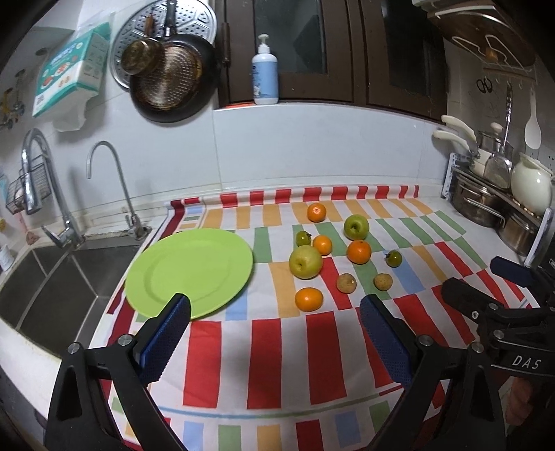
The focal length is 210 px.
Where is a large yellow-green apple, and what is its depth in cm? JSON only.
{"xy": [305, 262], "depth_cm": 29.3}
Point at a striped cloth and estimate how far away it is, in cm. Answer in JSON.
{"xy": [264, 354], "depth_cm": 21.3}
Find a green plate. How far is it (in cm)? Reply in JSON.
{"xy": [189, 272], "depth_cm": 32.6}
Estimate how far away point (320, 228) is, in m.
0.429
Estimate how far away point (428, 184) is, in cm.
55.1
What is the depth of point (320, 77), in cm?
44.4
